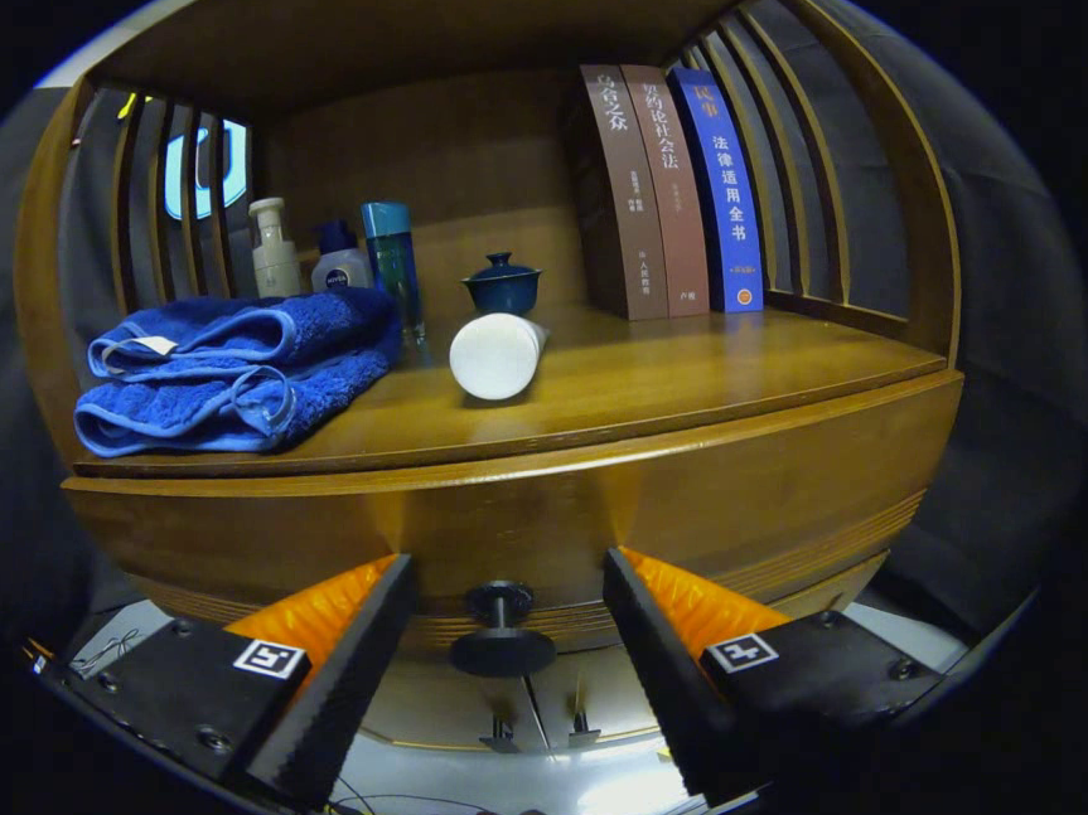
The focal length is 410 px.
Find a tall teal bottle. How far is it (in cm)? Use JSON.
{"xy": [391, 263], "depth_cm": 31.8}
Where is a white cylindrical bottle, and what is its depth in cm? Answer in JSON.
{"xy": [497, 355], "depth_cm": 16.4}
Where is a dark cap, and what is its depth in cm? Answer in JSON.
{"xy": [335, 237], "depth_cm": 33.7}
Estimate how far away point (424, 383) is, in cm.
21.1
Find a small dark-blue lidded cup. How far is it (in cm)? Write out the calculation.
Position in the image: (502, 284)
Opposite edges: (463, 282), (537, 284)
Size in the image = sqrt((537 - 463)^2 + (284 - 282)^2) = 74 px
Actual size: about 6.4 cm
Distance from the camera = focal length * actual size / size in the image = 410 * 6.4 / 74 = 35.5 cm
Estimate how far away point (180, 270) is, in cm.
28.1
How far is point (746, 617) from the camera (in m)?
0.078
